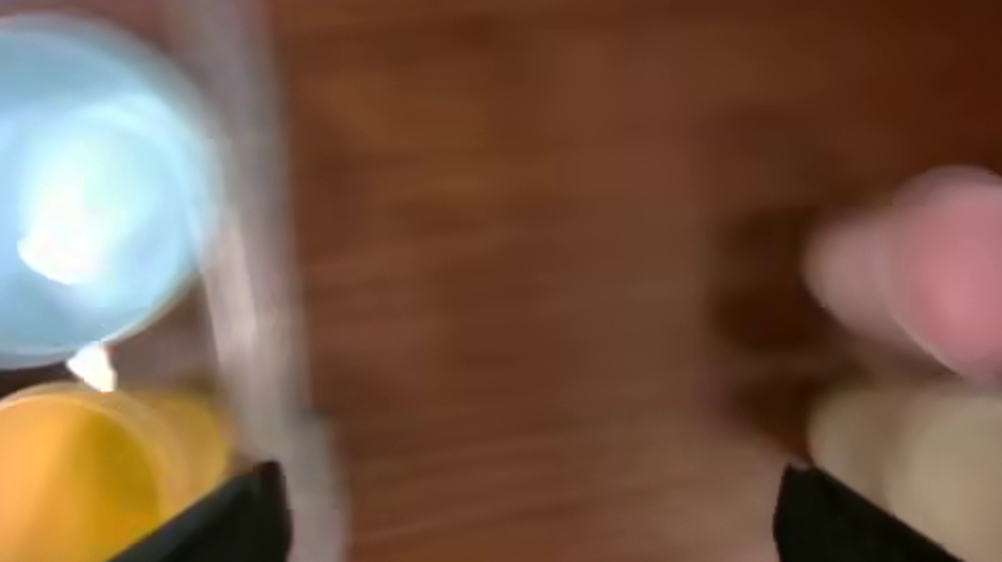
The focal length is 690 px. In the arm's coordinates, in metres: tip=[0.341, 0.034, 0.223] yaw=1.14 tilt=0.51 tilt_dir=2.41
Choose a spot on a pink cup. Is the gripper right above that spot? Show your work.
Pink cup: at (942, 272)
Spot straight below the gripper: (471, 346)
Gap right in the picture ≈ 0.187 m
Gap up in the picture ≈ 0.035 m
Picture right, in the arm's axes = (cos(yaw), sin(yaw)) = (cos(1.14), sin(1.14)) = (0.418, 0.909)
Picture up, in the arm's axes = (-sin(yaw), cos(yaw)) = (-0.909, 0.418)
Move = gap right · picture right + gap up · picture up = 0.187 · (0.418, 0.909) + 0.035 · (-0.909, 0.418) = (0.046, 0.185) m
New position = tip + move = (0.341, 0.034) + (0.046, 0.185) = (0.387, 0.219) m
Length of the move = √(0.046² + 0.185²) = 0.191 m
Lined up (within 0.02 m)? 0.191 ≥ 0.02, so no
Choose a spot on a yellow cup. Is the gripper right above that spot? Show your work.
Yellow cup: at (76, 466)
Spot straight below the gripper: (471, 346)
Gap right in the picture ≈ -0.128 m
Gap up in the picture ≈ -0.029 m
Picture right, in the arm's axes = (cos(yaw), sin(yaw)) = (cos(1.14), sin(1.14)) = (0.418, 0.909)
Picture up, in the arm's axes = (-sin(yaw), cos(yaw)) = (-0.909, 0.418)
Move = gap right · picture right + gap up · picture up = -0.128 · (0.418, 0.909) + (-0.029) · (-0.909, 0.418) = (-0.027, -0.128) m
New position = tip + move = (0.341, 0.034) + (-0.027, -0.128) = (0.314, -0.094) m
Length of the move = √((-0.027)² + (-0.128)²) = 0.131 m
Lined up (within 0.02 m)? 0.131 ≥ 0.02, so no
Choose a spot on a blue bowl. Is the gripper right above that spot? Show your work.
Blue bowl: at (53, 161)
Spot straight below the gripper: (471, 346)
Gap right in the picture ≈ -0.175 m
Gap up in the picture ≈ 0.079 m
Picture right, in the arm's axes = (cos(yaw), sin(yaw)) = (cos(1.14), sin(1.14)) = (0.418, 0.909)
Picture up, in the arm's axes = (-sin(yaw), cos(yaw)) = (-0.909, 0.418)
Move = gap right · picture right + gap up · picture up = -0.175 · (0.418, 0.909) + 0.079 · (-0.909, 0.418) = (-0.145, -0.126) m
New position = tip + move = (0.341, 0.034) + (-0.145, -0.126) = (0.196, -0.092) m
Length of the move = √((-0.145)² + (-0.126)²) = 0.192 m
Lined up (within 0.02 m)? 0.192 ≥ 0.02, so no
